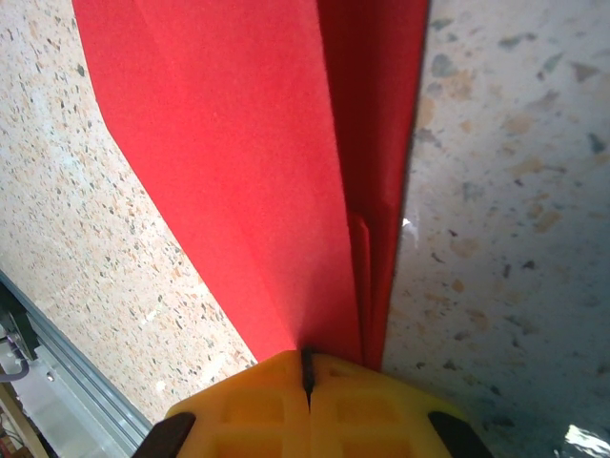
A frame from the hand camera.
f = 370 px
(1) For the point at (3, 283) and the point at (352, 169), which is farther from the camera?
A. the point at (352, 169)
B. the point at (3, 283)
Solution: B
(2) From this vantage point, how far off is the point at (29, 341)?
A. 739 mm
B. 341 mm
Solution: B
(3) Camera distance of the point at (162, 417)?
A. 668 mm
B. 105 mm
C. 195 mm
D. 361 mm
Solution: C
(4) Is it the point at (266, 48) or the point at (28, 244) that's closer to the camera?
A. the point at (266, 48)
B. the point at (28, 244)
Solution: A
